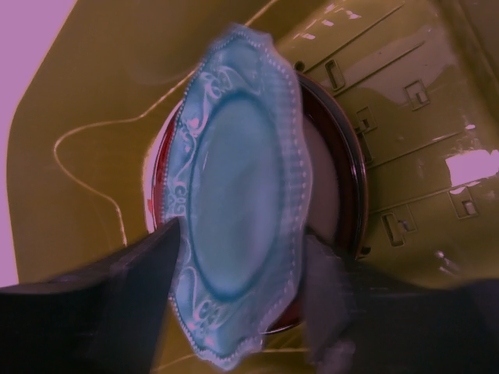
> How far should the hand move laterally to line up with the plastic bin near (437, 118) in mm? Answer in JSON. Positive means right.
{"right_mm": 124}
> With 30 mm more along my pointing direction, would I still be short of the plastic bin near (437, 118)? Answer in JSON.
{"estimate": true}
